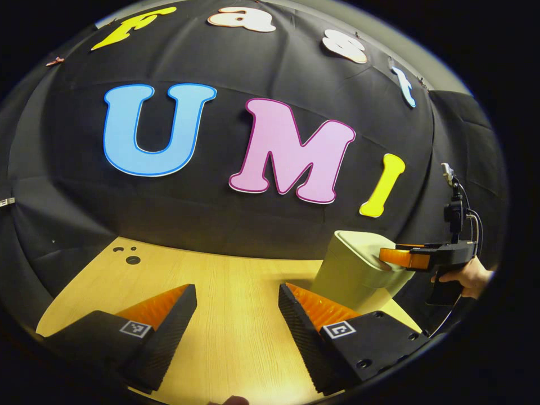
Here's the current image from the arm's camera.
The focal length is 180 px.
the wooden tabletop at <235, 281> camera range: 508 millimetres
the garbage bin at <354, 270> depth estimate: 308 millimetres
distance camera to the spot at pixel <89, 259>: 376 millimetres
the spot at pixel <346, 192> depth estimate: 594 millimetres
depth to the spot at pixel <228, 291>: 456 millimetres
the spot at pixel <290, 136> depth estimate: 476 millimetres
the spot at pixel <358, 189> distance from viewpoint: 605 millimetres
